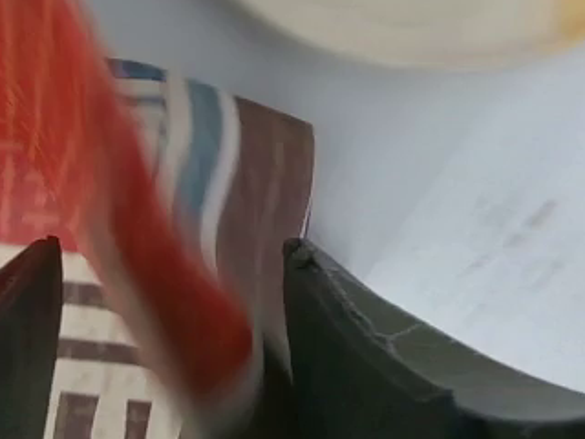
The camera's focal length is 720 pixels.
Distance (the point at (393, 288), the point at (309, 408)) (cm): 13
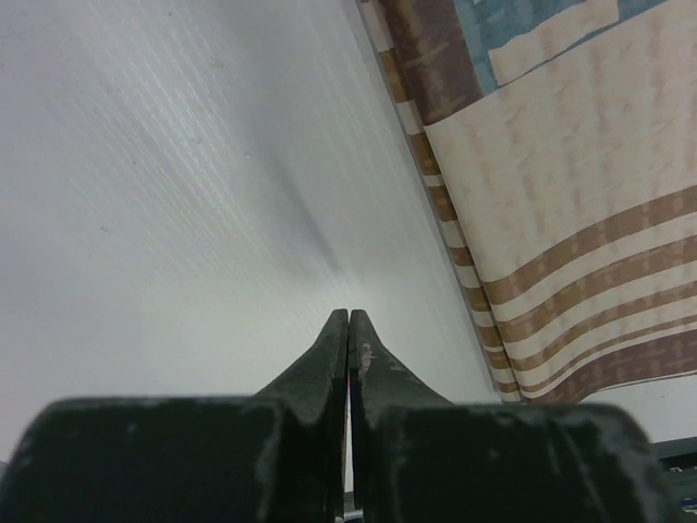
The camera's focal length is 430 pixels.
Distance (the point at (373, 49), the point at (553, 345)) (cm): 13
